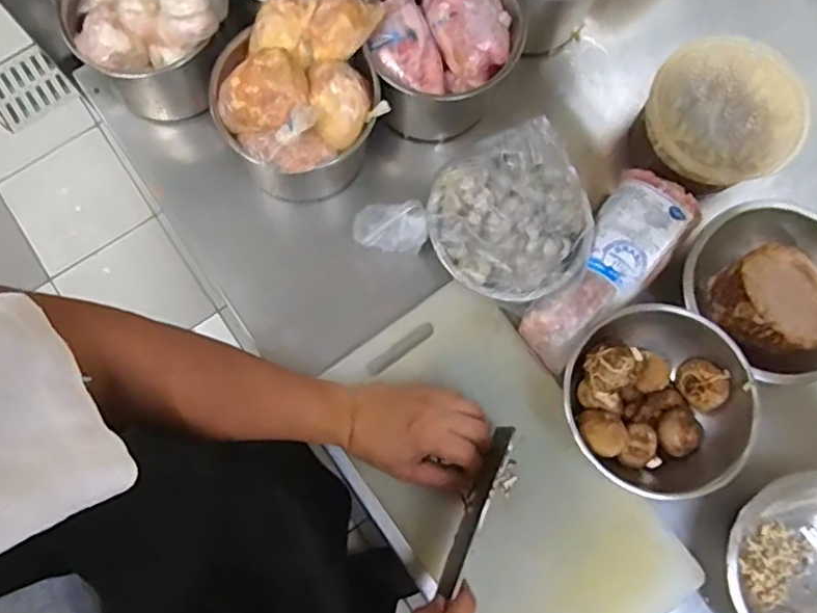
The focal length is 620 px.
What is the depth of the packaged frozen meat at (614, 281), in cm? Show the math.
Opposite edges: (676, 183), (544, 366)
Real size ≈ 22.2 cm
Size in the image = √((676 − 544)² + (366 − 183)²) = 226 px
Depth = focal length × real size / size in the image = 620 × 22.2 / 226 = 60.9 cm
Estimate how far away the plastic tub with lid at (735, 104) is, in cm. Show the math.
Opposite edges: (640, 115), (810, 115)
Real size ≈ 17.3 cm
Size in the image = 810 − 640 = 170 px
Depth = focal length × real size / size in the image = 620 × 17.3 / 170 = 63.1 cm
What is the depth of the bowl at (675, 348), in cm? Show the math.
Opposite edges: (660, 304), (660, 500)
Real size ≈ 18.6 cm
Size in the image = 500 − 304 = 196 px
Depth = focal length × real size / size in the image = 620 × 18.6 / 196 = 58.8 cm
